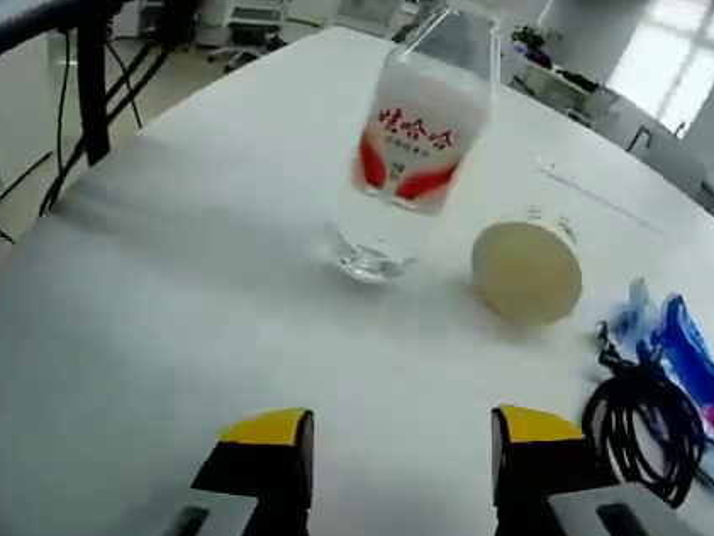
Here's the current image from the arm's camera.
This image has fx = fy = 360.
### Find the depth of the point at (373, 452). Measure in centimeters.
14.5 cm

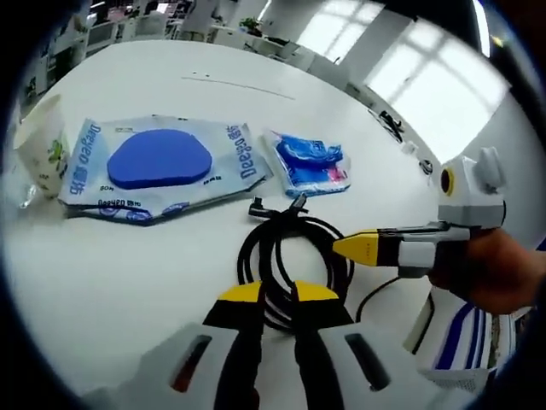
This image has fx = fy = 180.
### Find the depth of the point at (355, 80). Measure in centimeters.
226.8 cm

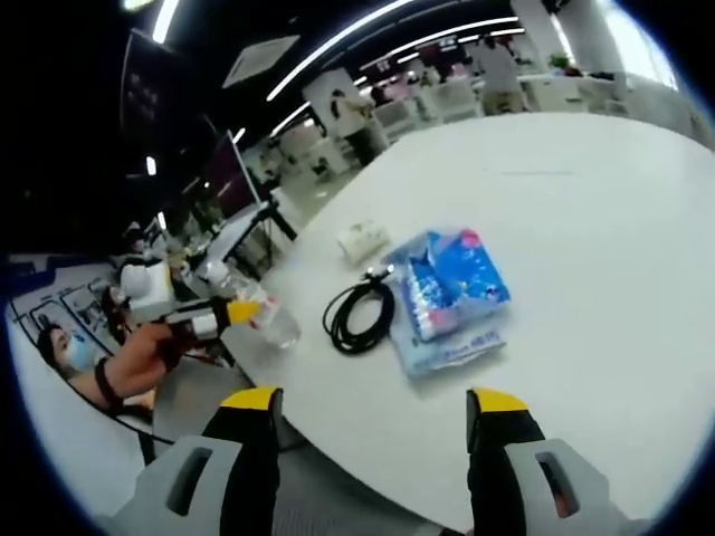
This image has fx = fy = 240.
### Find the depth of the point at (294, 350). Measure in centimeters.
35.4 cm

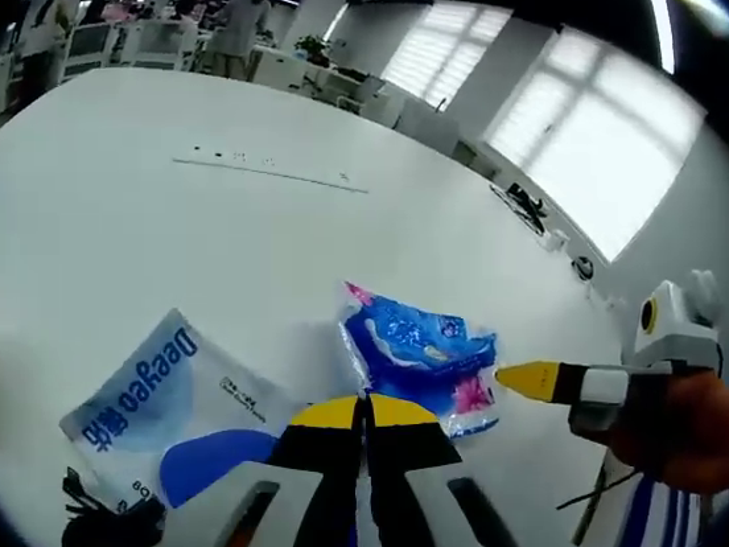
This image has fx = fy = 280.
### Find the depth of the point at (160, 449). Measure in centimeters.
8.9 cm

